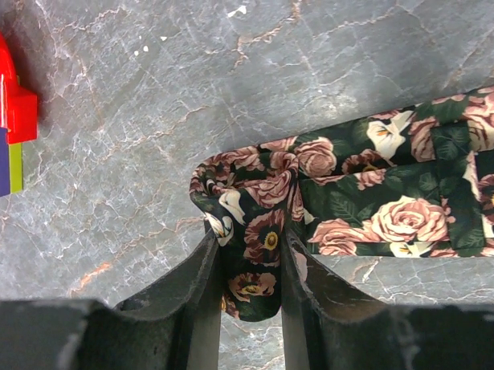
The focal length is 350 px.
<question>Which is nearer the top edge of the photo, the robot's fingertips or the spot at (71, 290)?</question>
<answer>the robot's fingertips</answer>
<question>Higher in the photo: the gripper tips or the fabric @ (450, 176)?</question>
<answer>the fabric @ (450, 176)</answer>
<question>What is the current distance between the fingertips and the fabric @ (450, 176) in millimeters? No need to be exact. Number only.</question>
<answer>81</answer>
